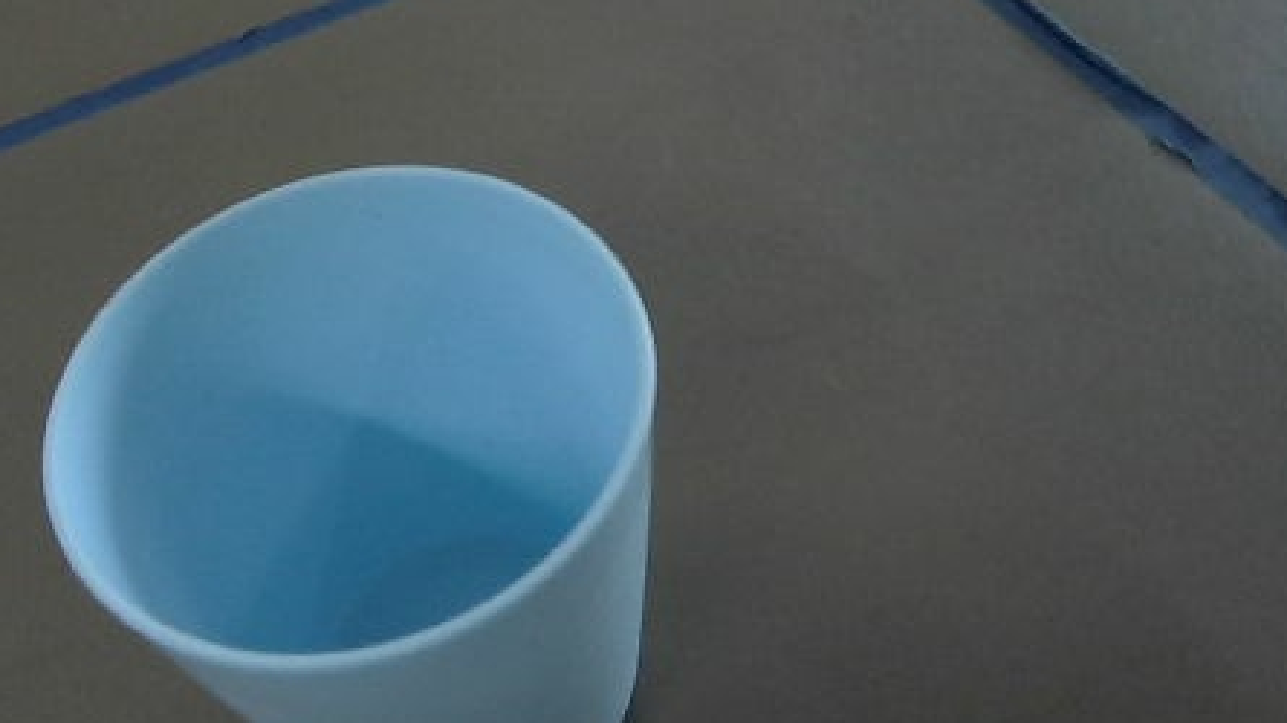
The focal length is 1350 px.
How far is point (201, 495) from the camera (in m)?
0.199
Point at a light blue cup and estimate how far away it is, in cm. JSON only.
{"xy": [348, 452], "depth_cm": 21.7}
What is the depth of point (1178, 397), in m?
0.244
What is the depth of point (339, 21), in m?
0.357
